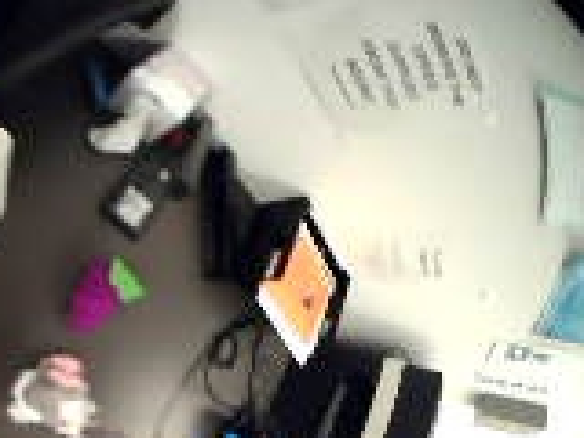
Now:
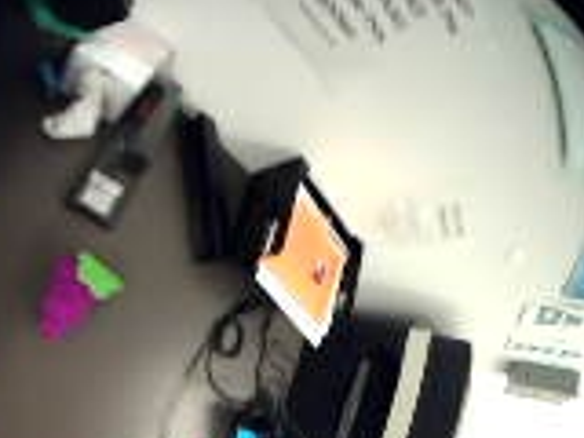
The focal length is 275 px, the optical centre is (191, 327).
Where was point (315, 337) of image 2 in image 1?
[301, 356]
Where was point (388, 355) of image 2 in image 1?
[365, 380]
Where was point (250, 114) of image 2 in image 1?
[267, 154]
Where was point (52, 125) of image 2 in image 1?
[98, 138]
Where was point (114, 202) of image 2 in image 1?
[144, 216]
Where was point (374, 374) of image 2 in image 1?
[349, 396]
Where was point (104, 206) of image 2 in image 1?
[134, 218]
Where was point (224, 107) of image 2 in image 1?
[246, 145]
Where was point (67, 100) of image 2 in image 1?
[113, 116]
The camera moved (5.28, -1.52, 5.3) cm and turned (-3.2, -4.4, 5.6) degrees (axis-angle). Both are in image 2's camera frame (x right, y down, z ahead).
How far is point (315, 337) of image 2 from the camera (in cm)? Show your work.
In image 1: (301, 356)
Lens distortion: too large to triangulate
Depth ≈ 62.8 cm
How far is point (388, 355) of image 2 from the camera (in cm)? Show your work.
In image 1: (365, 380)
Lens distortion: too large to triangulate
Depth ≈ 90.2 cm
